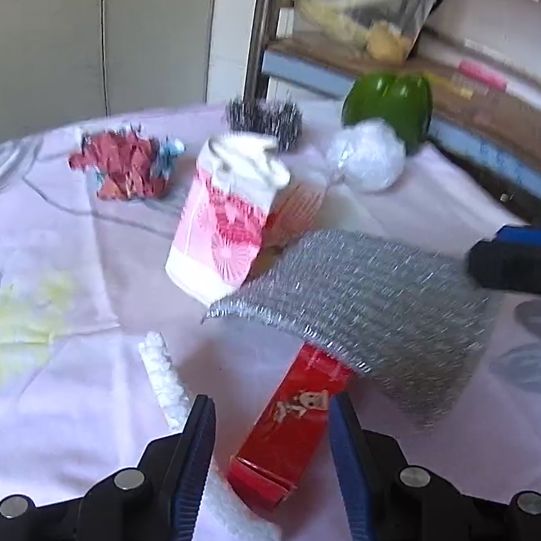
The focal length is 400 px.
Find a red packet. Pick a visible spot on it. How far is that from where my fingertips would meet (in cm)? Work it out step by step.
Where the fingertips would meet: at (273, 409), depth ≈ 13.1 cm
Red packet: at (268, 468), depth ≈ 13.1 cm
Forward = object depth - fingertip depth = 13.1 - 13.1 = 0.0 cm
Right of the fingertips ≈ -0.2 cm
Down from the fingertips ≈ 2.2 cm
Total distance = sqrt(forward^2 + right^2 + down^2) = sqrt(0.0^2 + (-0.2)^2 + 2.2^2) = 2.2 cm
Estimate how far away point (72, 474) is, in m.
0.145
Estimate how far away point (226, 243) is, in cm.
20.0
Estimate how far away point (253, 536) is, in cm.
12.8
